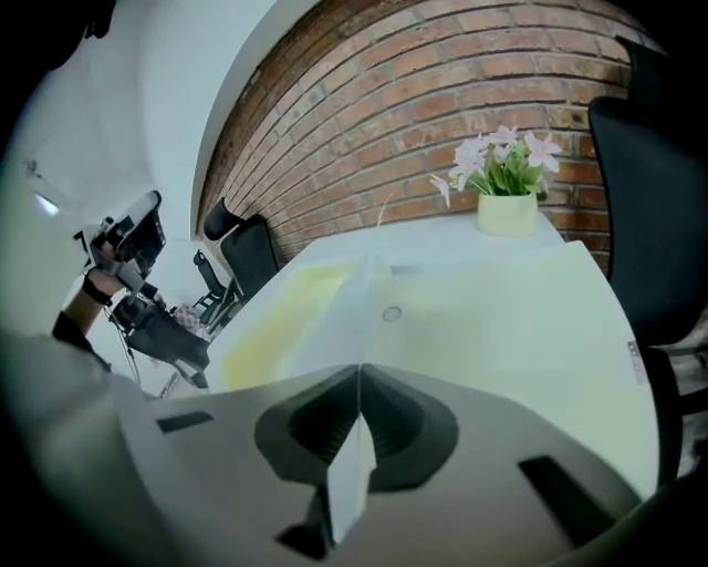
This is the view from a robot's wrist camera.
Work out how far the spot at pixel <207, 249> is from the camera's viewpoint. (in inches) By my estimate, the spot at pixel <207, 249> is 82.4 inches from the camera.
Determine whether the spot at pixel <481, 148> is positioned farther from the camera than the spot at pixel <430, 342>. Yes
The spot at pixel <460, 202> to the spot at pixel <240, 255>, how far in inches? The Euclidean distance from the spot at pixel <460, 202> to the spot at pixel <240, 255> measures 47.6 inches.
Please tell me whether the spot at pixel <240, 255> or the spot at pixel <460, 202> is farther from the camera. Comparing how far the spot at pixel <240, 255> and the spot at pixel <460, 202> are from the camera, the farther is the spot at pixel <240, 255>.
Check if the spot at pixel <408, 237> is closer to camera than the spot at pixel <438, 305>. No
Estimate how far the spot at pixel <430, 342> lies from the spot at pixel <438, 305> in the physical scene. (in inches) The real-world distance between the spot at pixel <438, 305> and the spot at pixel <430, 342> is approximately 2.3 inches.
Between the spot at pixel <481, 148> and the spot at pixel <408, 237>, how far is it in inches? As the crow flies, the spot at pixel <408, 237> to the spot at pixel <481, 148> is 9.9 inches.
